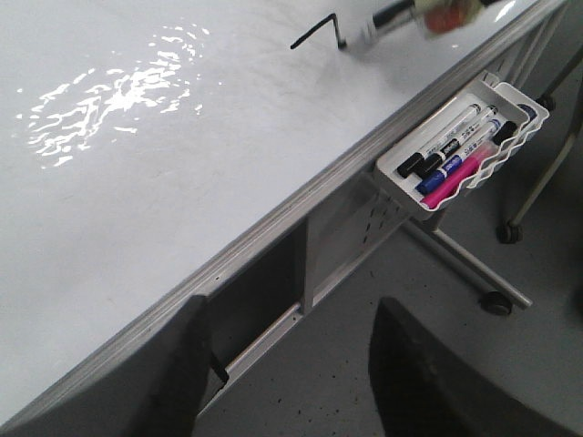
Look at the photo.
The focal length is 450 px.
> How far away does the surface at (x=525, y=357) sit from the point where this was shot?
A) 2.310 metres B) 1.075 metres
B
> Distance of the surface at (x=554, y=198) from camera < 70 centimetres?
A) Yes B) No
B
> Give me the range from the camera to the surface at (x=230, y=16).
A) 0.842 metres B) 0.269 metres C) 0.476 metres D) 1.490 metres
B
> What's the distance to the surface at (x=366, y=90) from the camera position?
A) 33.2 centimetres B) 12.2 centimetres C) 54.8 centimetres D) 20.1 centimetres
A
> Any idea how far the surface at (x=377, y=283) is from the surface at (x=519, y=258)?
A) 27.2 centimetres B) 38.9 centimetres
B
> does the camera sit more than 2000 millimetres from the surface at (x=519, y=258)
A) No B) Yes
A
